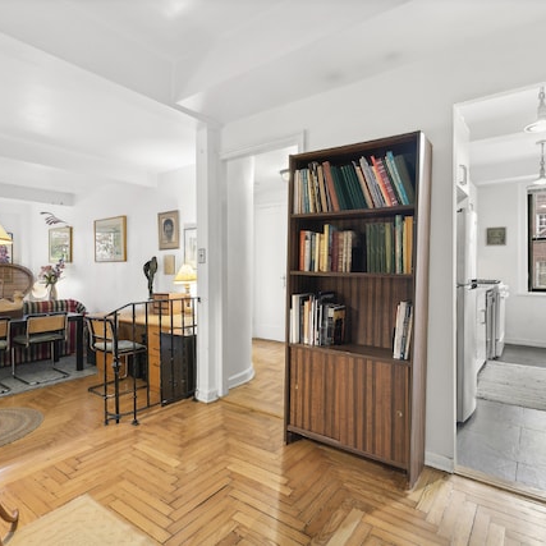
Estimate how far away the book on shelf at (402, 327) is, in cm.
212.1
